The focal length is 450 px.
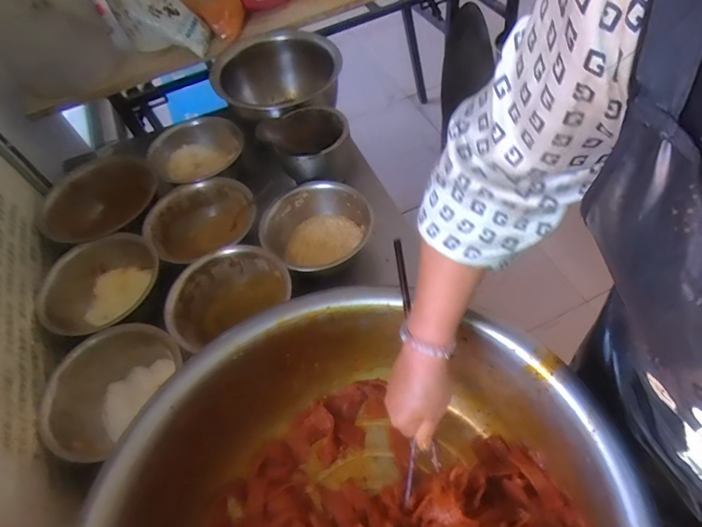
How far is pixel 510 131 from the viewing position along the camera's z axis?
0.328 m

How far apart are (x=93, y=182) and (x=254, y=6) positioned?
55.3 centimetres

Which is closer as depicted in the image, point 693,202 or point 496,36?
point 693,202

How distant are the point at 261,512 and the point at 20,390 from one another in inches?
14.68

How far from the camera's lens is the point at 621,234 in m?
0.233

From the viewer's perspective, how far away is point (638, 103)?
20.5cm

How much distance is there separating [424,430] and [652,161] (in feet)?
1.260

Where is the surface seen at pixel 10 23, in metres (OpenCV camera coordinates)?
(-0.626, -0.444, 0.911)

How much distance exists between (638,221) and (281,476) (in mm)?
576

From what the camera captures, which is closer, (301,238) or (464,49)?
(301,238)

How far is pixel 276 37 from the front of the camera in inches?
42.38

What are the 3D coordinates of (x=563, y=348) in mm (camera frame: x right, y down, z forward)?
(674, 269, 1377)

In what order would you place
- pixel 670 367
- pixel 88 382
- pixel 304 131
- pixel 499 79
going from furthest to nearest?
pixel 304 131 → pixel 88 382 → pixel 499 79 → pixel 670 367

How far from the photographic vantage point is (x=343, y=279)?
809 millimetres

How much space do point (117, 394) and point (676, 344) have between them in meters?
0.755

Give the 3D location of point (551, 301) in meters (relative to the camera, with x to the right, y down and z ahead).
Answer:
(0.652, 0.123, 1.411)

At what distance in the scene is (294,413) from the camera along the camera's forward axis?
0.684 m

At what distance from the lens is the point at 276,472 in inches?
25.16

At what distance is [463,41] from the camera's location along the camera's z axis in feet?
4.860

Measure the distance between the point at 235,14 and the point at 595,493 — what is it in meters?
1.172

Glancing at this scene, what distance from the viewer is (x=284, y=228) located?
2.773 feet

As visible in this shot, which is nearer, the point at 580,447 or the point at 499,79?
the point at 499,79

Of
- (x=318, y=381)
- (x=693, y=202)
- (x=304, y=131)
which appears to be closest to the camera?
(x=693, y=202)
